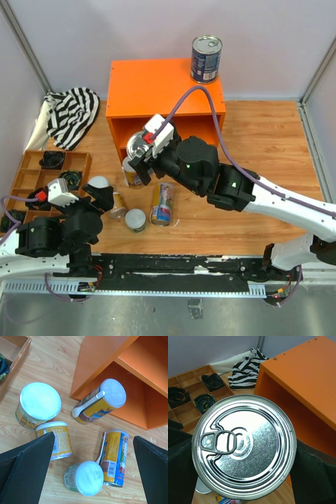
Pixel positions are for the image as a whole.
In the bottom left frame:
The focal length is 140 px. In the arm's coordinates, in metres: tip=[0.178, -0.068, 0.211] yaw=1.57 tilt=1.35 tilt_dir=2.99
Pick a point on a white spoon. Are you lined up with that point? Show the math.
White spoon: at (91, 401)
Where the gripper would land if lowered straight down: (42, 460)
Error right in the image ≈ 0.056 m
Error up in the image ≈ 0.119 m
Image right, in the arm's axes = (cos(yaw), sin(yaw)) = (cos(1.57), sin(1.57)) = (0.001, 1.000)
Image up, in the arm's axes = (-sin(yaw), cos(yaw)) = (-1.000, 0.001)
Move = error right × image right + error up × image up = 0.056 × (0.001, 1.000) + 0.119 × (-1.000, 0.001) = (-0.119, 0.056) m
Target = tip + move = (0.178, -0.068) + (-0.119, 0.056) = (0.059, -0.012) m
Length of the move = √((-0.119)² + 0.056²) = 0.132 m
Lined up (within 0.02 m)? 0.132 ≥ 0.02, so no
